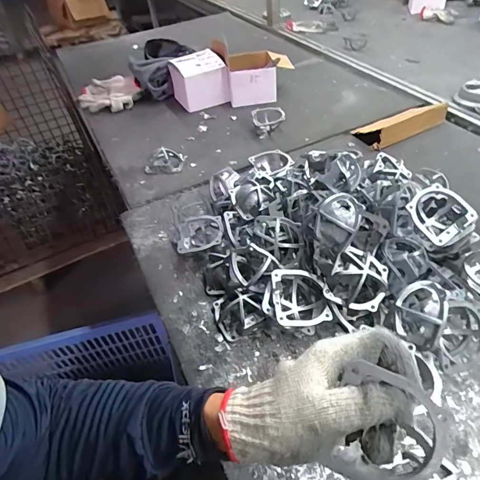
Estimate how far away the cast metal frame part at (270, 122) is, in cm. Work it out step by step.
Edges: (252, 119), (285, 119)
True span: about 8.4 cm
Span in pixels = 285 - 252 = 33 px
Focal length: about 370 px
Depth = focal length * true span / span in pixels = 370 * 8.4 / 33 = 94.2 cm
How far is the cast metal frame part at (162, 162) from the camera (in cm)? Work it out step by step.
Edges: (146, 163), (184, 162)
True span: about 8.6 cm
Span in pixels = sqrt((184 - 146)^2 + (163 - 162)^2) = 38 px
Depth = focal length * true span / span in pixels = 370 * 8.6 / 38 = 83.7 cm
